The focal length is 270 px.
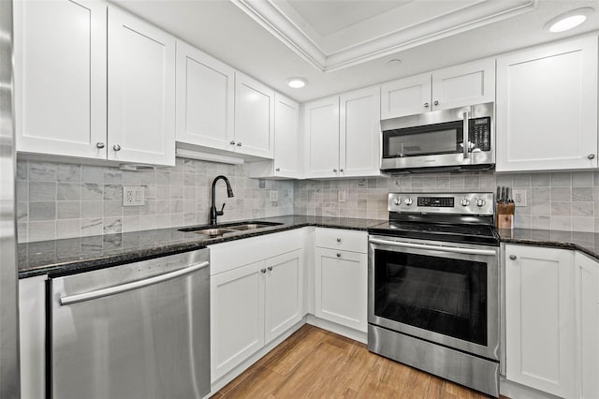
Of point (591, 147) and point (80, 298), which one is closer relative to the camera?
point (80, 298)

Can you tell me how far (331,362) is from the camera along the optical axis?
1.92 meters

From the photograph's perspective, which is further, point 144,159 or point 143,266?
point 144,159

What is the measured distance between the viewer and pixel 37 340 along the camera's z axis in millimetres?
955

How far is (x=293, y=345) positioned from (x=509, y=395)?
4.57ft

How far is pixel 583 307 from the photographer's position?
1346 mm

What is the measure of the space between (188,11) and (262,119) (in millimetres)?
975

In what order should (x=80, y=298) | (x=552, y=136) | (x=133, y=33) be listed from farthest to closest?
(x=552, y=136) → (x=133, y=33) → (x=80, y=298)

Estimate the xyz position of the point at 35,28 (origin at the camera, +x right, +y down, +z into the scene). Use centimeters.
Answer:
(-109, -70, 113)

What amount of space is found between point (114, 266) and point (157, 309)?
303 millimetres

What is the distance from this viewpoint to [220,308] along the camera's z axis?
1613 millimetres

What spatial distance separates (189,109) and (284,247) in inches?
46.0

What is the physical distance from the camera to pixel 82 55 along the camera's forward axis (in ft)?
4.17

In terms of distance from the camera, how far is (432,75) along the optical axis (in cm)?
210

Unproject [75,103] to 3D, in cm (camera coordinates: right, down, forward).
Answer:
(-102, -44, 125)

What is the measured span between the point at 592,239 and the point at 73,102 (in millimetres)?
2785

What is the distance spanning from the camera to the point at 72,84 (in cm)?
124

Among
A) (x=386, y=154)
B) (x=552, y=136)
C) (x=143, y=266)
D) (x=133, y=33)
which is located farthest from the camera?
(x=386, y=154)

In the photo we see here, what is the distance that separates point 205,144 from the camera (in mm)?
1843

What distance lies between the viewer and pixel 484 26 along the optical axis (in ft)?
5.13

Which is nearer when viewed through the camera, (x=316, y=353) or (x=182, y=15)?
(x=182, y=15)

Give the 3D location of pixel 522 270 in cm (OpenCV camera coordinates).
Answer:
(127, 40, 155)

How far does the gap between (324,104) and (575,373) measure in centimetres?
251
